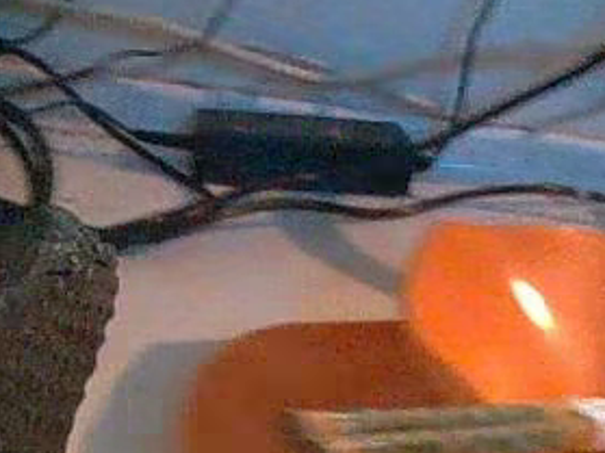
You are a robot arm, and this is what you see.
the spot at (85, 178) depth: 47.8 centimetres.
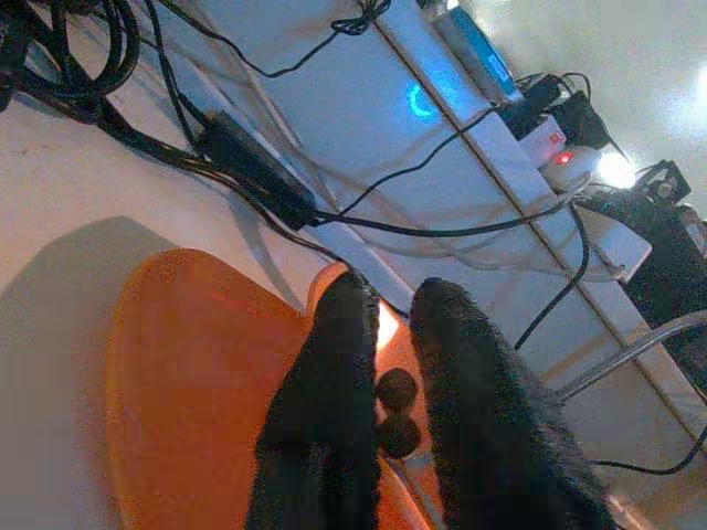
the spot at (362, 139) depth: 45.7 centimetres.
